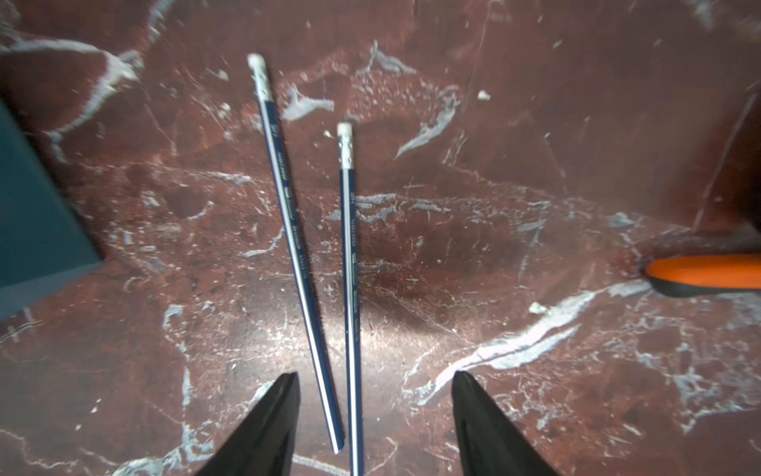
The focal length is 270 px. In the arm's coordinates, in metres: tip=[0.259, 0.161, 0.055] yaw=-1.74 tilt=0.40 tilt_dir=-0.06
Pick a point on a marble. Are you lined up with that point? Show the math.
Marble: pixel (556, 136)
Going straight down, the gripper lands at: (379, 331)
Offset right in the picture ~ 0.083 m
Offset up in the picture ~ 0.092 m
Picture right, in the arm's axes = (cos(yaw), sin(yaw)) = (cos(-1.74), sin(-1.74)) = (-0.168, -0.986)
Picture up, in the arm's axes = (-sin(yaw), cos(yaw)) = (0.986, -0.168)
Move = offset right * picture right + offset up * picture up = 0.083 * (-0.168, -0.986) + 0.092 * (0.986, -0.168) = (0.077, -0.097) m
New position = tip + move = (0.259, 0.161) + (0.077, -0.097) = (0.336, 0.064) m
Length of the move = sqrt(0.077**2 + (-0.097)**2) = 0.124 m
Lined up (within 0.02 m)? 0.124 >= 0.02, so no
